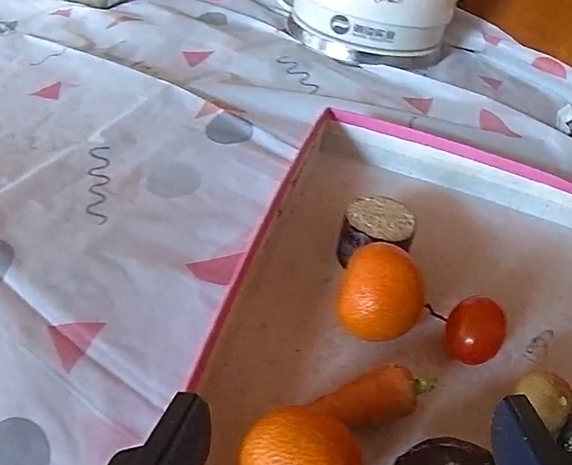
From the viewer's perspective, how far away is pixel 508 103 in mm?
422

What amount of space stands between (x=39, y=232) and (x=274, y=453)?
17.3cm

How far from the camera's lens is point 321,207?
279mm

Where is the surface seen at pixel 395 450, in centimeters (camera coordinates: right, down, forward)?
(4.1, 8.4, 18.1)

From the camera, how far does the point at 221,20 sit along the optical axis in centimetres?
46.2

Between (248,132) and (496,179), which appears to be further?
(248,132)

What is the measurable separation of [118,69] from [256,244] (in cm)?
23.2

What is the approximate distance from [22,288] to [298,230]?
0.140 meters

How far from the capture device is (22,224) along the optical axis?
0.810 ft

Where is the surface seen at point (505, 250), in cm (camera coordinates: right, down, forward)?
(12.4, 0.9, 27.3)

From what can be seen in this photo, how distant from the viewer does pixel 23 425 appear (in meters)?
0.172

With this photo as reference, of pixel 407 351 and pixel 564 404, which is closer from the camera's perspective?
pixel 564 404

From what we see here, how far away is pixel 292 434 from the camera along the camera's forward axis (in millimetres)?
146

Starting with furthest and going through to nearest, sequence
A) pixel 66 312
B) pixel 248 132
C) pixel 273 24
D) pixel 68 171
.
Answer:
pixel 273 24
pixel 248 132
pixel 68 171
pixel 66 312

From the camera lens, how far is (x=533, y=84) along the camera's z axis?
46.2cm

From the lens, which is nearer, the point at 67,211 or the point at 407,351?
the point at 407,351

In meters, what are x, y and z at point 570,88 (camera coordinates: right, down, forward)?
(0.284, -0.152, 0.449)

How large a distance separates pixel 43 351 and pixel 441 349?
17.4 cm

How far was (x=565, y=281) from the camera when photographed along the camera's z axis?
0.261m

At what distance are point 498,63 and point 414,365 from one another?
1.288 ft

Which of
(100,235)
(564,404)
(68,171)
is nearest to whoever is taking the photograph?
(564,404)

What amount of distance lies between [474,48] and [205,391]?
0.457 meters

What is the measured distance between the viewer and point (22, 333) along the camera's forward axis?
0.657ft
